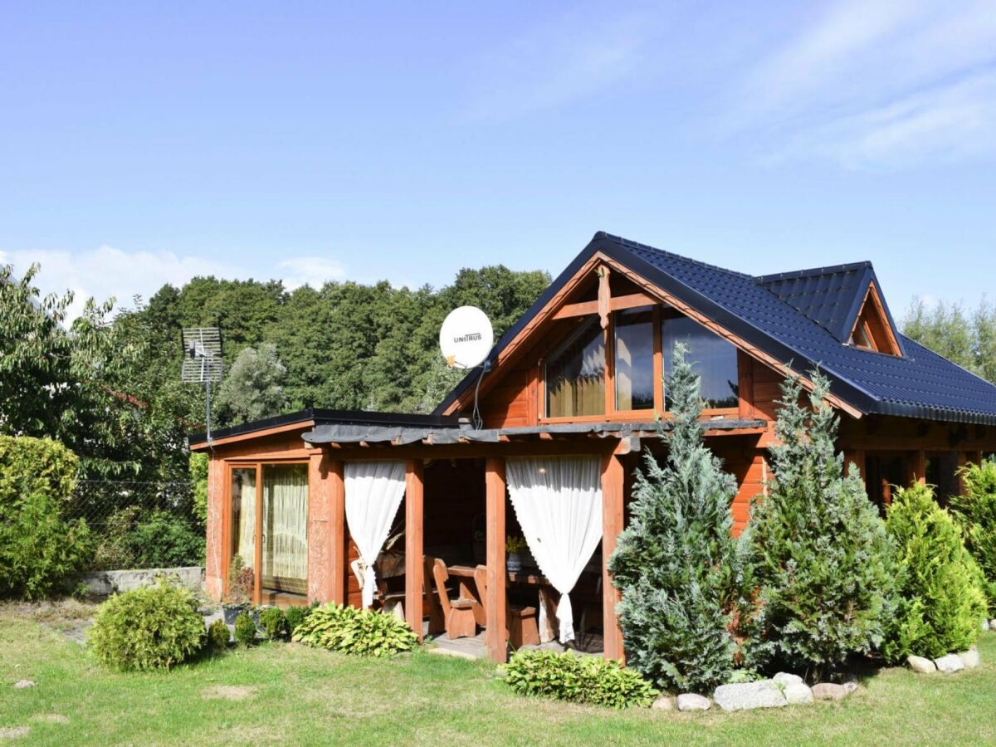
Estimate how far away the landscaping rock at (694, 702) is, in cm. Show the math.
Edge pixels: (675, 702), (712, 702)
True span ≈ 31.8 cm
Apparent span = 712 - 675 = 37 px
Focal length ≈ 830 px
Depth = focal length × true span / apparent span = 830 × 31.8 / 37 = 713.4 cm
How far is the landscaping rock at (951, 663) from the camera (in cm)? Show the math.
Edge pixels: (934, 663), (964, 663)
True span ≈ 29.6 cm
Apparent span = 964 - 934 = 30 px
Depth = focal length × true span / apparent span = 830 × 29.6 / 30 = 818.9 cm
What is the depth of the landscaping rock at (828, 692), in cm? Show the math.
Edge pixels: (812, 691), (849, 691)
True span ≈ 33.2 cm
Apparent span = 849 - 812 = 37 px
Depth = focal length × true span / apparent span = 830 × 33.2 / 37 = 744.8 cm
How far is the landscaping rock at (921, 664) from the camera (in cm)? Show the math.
Edge pixels: (906, 662), (937, 668)
True span ≈ 31.1 cm
Apparent span = √((937 - 906)² + (668 - 662)²) = 32 px
Depth = focal length × true span / apparent span = 830 × 31.1 / 32 = 806.7 cm
